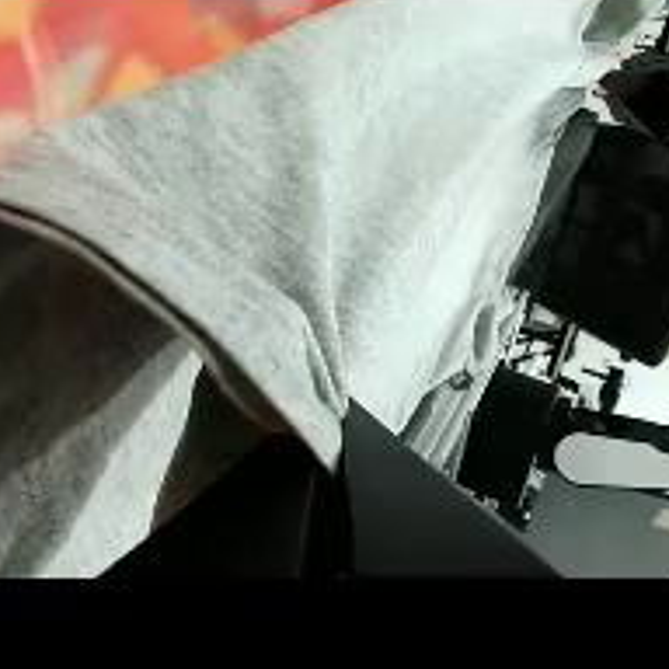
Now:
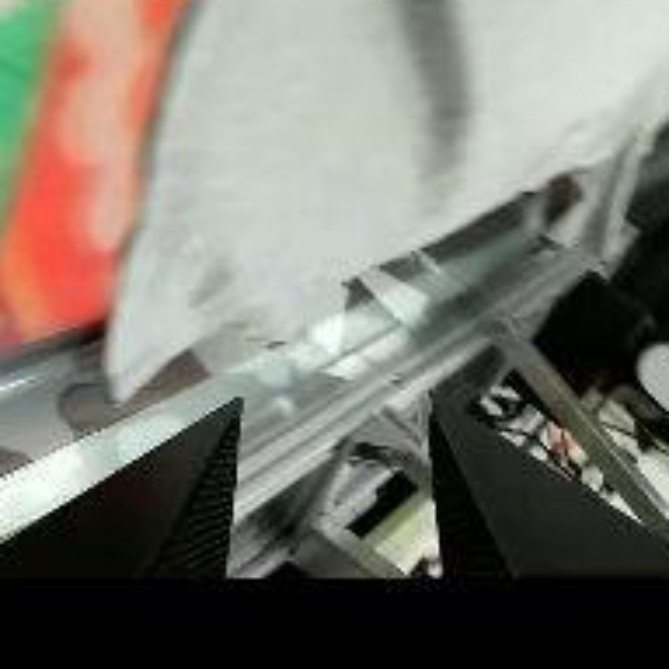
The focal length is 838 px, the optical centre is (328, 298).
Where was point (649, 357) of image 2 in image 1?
[567, 438]
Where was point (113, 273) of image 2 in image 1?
out of view
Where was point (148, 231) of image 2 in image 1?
out of view
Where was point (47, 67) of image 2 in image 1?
out of view
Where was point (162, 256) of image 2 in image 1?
out of view
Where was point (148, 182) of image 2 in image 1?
out of view
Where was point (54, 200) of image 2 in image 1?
out of view
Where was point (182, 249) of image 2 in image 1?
out of view
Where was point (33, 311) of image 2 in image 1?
out of view
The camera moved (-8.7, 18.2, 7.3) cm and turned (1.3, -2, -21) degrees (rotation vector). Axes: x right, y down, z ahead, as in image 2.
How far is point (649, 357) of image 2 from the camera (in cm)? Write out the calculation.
Same point in image 1: (567, 438)
Lens distortion: small
With the camera's turn undone = (567, 438) rotated by (-1.3, 2, 21) degrees = (529, 542)
Parallax in y = 542 − 357 = 185 px
Pixels from centre = 542 − 298 = 244 px
Depth = (focal length × move down − pixels from centre × move ahead) / parallax = (838 × 18.2 − 244 × 7.3) / 185 = (15251.6 − 1781.2) / 185 = 13470.4 / 185 = 72.8 cm
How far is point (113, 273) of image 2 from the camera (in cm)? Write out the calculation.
Same point in image 1: out of view, so can't triangulate
Depth ≈ 29.7 cm
